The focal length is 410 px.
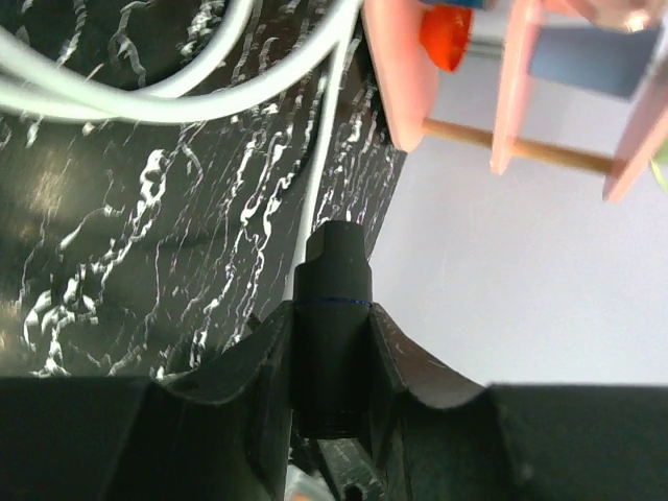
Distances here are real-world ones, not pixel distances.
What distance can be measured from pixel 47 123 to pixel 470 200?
0.741 m

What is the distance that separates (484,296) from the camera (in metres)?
0.801

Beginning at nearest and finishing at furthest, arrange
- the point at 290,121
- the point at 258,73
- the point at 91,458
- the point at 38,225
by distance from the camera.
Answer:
the point at 91,458
the point at 38,225
the point at 258,73
the point at 290,121

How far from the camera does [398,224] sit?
87.8 cm

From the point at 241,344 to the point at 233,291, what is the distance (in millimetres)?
366

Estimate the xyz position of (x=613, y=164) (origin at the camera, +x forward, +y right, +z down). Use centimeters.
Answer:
(61.5, 42.4, -13.7)

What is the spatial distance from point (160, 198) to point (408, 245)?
617 mm

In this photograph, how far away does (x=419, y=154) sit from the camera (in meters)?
0.874

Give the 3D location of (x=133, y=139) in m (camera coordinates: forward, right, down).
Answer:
(0.286, -0.144, -0.082)

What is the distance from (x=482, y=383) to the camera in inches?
31.03

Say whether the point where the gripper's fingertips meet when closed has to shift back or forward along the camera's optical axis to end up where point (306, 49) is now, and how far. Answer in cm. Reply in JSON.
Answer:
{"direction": "forward", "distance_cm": 10.6}

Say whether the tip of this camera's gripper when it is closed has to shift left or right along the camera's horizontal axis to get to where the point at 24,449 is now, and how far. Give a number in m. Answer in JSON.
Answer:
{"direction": "left", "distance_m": 0.021}

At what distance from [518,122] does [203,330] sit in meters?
0.567

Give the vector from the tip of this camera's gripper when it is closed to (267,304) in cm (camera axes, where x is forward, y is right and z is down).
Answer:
(38.3, -8.7, 4.6)

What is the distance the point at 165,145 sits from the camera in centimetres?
31.2

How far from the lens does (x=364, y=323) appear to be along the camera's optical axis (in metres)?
0.122

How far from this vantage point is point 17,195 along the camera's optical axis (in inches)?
9.21

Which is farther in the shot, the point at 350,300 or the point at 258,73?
the point at 258,73

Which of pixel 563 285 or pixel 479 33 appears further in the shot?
pixel 479 33

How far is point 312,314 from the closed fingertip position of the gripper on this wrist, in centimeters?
2.9

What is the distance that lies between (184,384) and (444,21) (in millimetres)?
634

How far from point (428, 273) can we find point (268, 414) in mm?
796

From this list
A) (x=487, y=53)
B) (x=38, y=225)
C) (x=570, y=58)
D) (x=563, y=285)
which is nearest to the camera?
(x=38, y=225)

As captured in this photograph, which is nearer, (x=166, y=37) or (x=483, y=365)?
(x=166, y=37)

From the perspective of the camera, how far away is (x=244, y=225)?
0.434 metres

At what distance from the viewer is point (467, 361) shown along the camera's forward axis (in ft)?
2.634

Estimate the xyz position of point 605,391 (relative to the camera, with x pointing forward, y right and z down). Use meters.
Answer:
(0.034, 0.023, 0.012)
